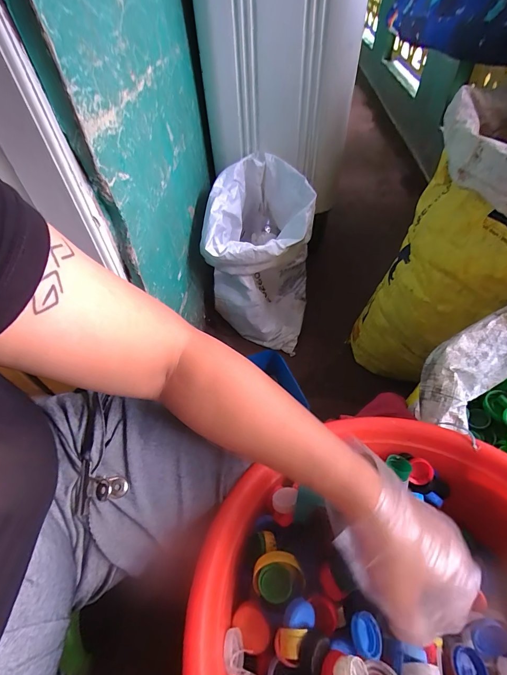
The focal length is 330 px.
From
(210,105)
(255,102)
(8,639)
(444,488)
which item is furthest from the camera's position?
(210,105)

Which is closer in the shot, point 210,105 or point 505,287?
point 505,287

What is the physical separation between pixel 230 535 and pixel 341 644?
0.128 meters

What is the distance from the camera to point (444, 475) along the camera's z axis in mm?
397

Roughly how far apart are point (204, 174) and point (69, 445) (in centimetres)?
73.2

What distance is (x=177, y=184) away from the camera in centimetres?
67.0

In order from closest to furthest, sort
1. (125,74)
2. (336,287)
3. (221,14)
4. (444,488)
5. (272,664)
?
(272,664) < (444,488) < (125,74) < (221,14) < (336,287)

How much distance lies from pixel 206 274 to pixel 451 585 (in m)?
0.791

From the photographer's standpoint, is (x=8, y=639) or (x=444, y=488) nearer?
(x=8, y=639)

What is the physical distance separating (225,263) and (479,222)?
481 mm

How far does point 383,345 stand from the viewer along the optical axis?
77.4 cm

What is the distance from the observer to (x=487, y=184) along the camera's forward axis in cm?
43.9

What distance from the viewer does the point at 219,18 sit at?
0.590m

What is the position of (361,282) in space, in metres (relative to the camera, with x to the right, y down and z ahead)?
(0.480, -0.244, 1.476)

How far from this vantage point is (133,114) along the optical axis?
476 mm

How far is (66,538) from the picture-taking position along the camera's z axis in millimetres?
301

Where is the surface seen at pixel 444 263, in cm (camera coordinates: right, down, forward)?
(32.5, -12.7, 56.5)

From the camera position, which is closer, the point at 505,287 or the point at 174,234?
the point at 505,287

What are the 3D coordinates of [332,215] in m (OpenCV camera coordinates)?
(0.275, -0.423, 1.153)

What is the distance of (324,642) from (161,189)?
0.651 metres

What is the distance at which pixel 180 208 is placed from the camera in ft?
2.301

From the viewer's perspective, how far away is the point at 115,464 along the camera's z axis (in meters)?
0.319

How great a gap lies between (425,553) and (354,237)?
3.792ft
